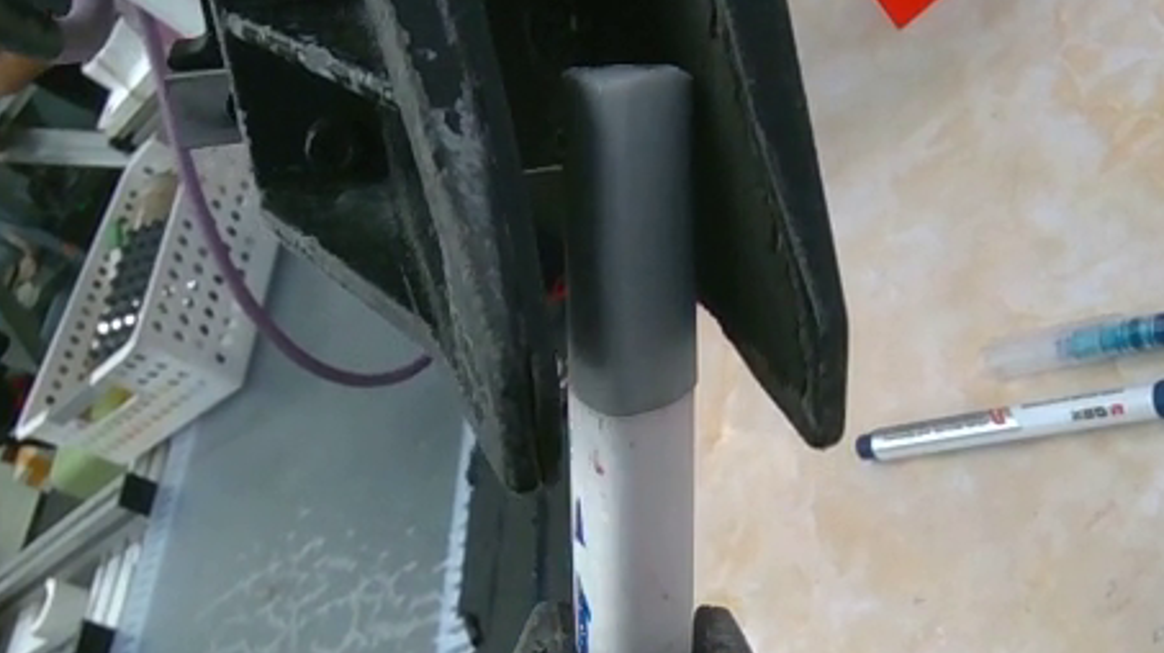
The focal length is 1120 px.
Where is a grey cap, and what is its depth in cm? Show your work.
Position in the image: (630, 212)
Endpoints: (626, 67), (633, 411)
Size in the image = sqrt((633 - 626)^2 + (411 - 67)^2) = 344 px
True size ≈ 3.0 cm
Distance = focal length * true size / size in the image = 1120 * 3.0 / 344 = 9.8 cm
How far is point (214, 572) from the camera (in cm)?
70.5
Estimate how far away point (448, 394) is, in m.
0.585
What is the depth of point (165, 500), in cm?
81.5
